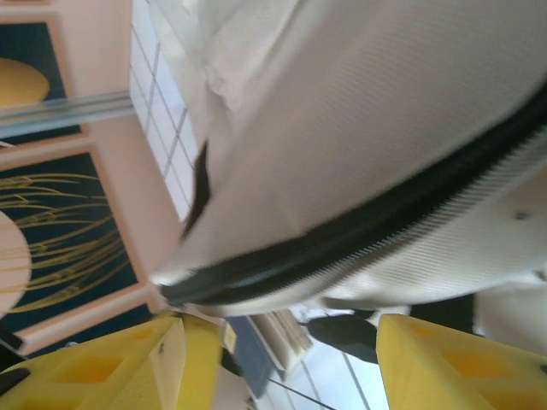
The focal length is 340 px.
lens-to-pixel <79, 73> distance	0.648 metres
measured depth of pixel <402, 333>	0.076 metres
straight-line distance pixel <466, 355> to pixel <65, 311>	0.733 metres
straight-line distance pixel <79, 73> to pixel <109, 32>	0.124 metres
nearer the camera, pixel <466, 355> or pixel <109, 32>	Pixel <466, 355>
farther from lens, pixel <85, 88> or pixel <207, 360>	Pixel <85, 88>
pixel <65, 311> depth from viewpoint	0.636 metres
